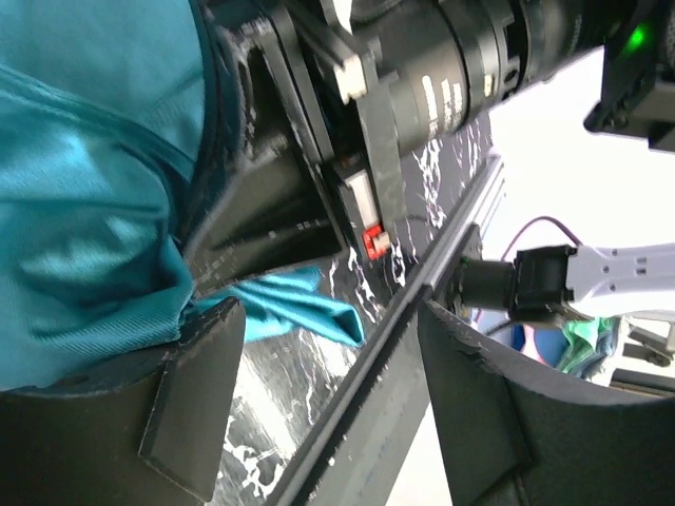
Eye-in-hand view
**I want to know how far the spot at pixel (263,125) is from the camera. Report lengths in centimetres. Digits only.**
11.8

**Estimate the camera's range to the spot at pixel (47,378). Report lengths in centimetres. Digits only.**
14.6

**What's the camera depth reading for the spot at pixel (354,479) in centimetres? Digits only.**
33.7

